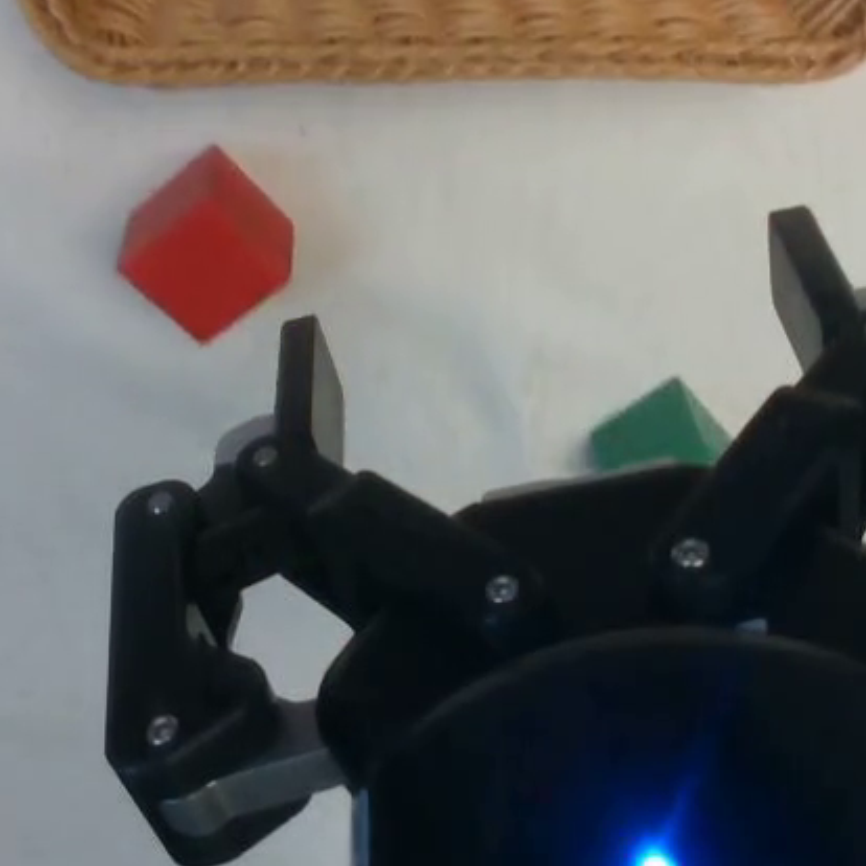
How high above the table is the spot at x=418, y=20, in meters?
0.054 meters
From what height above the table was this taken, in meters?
0.491 meters
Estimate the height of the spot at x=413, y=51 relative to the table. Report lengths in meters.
0.070 meters
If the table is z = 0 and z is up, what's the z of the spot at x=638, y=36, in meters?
0.061 meters
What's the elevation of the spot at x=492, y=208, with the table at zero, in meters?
0.000 meters
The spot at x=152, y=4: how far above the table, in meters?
0.042 meters
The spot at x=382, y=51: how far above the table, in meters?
0.070 meters
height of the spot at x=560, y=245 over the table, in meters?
0.000 meters
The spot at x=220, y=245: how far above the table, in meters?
0.050 meters
